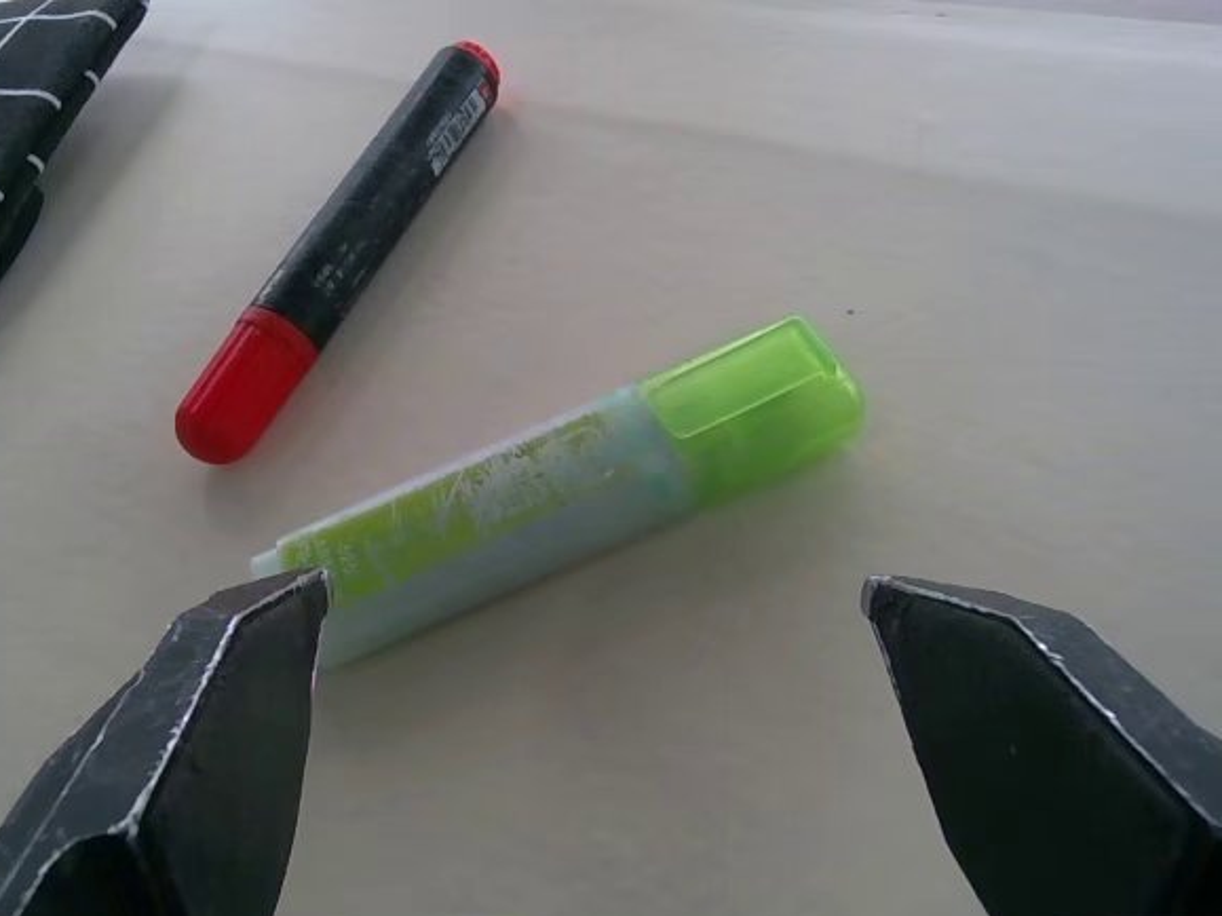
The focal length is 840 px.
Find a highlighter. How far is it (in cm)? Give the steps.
Location: (712, 427)
Opposite edges: (534, 427), (588, 555)
Apparent span = sqrt((588 - 534)**2 + (555 - 427)**2) = 139 px
Physical span ~ 2.5 cm
Distance = focal length * physical span / apparent span = 840 * 2.5 / 139 = 15.1 cm
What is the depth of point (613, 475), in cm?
14.3
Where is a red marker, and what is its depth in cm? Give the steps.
Location: (277, 338)
Opposite edges: (306, 230), (372, 275)
Apparent span = sqrt((372 - 306)**2 + (275 - 230)**2) = 80 px
Physical span ~ 1.8 cm
Distance = focal length * physical span / apparent span = 840 * 1.8 / 80 = 18.9 cm
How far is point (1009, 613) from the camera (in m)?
0.078
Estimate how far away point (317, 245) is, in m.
0.184
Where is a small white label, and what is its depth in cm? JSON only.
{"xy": [446, 138], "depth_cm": 19.6}
